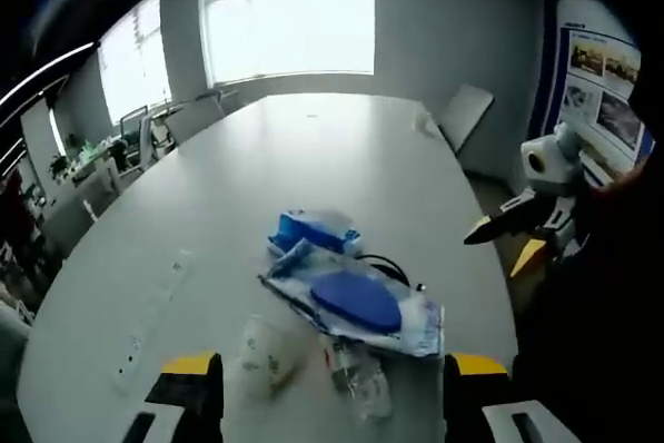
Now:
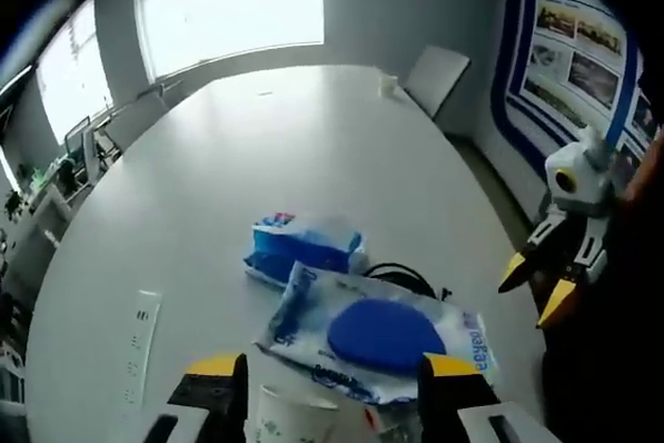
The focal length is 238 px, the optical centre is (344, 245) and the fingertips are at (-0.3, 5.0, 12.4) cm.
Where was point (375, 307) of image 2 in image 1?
[353, 279]
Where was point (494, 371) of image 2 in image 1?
[440, 342]
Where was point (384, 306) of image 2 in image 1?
[360, 280]
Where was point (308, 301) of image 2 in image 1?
[302, 264]
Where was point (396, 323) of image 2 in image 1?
[366, 293]
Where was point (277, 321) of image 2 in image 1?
[278, 266]
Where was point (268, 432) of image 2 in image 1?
[246, 345]
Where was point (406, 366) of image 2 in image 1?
[363, 319]
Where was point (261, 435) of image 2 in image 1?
[241, 349]
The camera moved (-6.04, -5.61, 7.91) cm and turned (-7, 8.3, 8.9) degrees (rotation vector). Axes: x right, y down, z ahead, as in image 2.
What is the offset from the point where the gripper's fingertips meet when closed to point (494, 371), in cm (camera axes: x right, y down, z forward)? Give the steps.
Same point in image 1: (440, 342)
Lens distortion: too large to triangulate
Estimated depth ≈ 16.9 cm
Right of the camera ≈ 14.3 cm
Down from the camera ≈ 11.9 cm
Offset = (right, down, depth) - fingertips = (14.3, 11.9, 16.9) - (-0.3, 5.0, 12.4) = (14.6, 6.9, 4.5) cm
Would the fingertips close on that exact spot? no
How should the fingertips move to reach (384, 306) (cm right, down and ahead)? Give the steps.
Same point in image 1: (360, 280)
Lens distortion: small
Corrected for the turn = (360, 280) rotated by (7, -8.3, -8.9) degrees = (328, 251)
Shift in x = 328 - 384 = -56 px
Pixels from centre = 328 - 344 = -16 px
Depth = (focal length * move right - pixels from centre * move ahead) / shift = (238 * (-6.04) - (-16) * 7.91) / (-56) = (-1437.52 - (-126.56)) / (-56) = -1310.96 / (-56) = 23.4 cm
Right of the camera ≈ 4.1 cm
Down from the camera ≈ 6.2 cm
Offset = (right, down, depth) - fingertips = (4.1, 6.2, 23.4) - (-0.3, 5.0, 12.4) = (4.4, 1.2, 11.0) cm
Would the fingertips close on that exact spot? no
